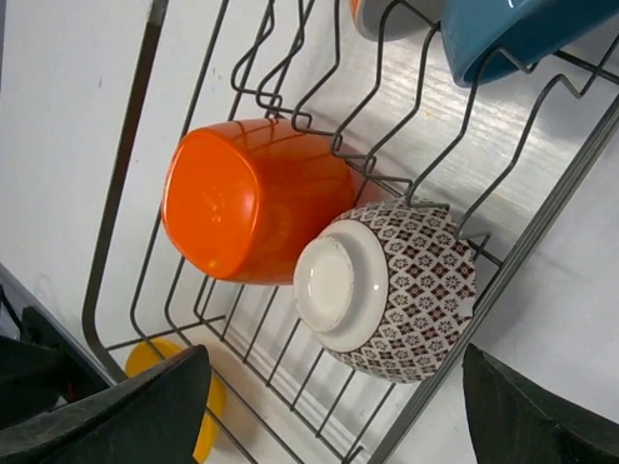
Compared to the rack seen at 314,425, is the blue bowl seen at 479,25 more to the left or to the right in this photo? Right
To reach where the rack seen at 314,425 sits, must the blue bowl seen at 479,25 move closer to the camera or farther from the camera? Farther
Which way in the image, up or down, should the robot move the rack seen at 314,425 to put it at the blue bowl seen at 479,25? Up
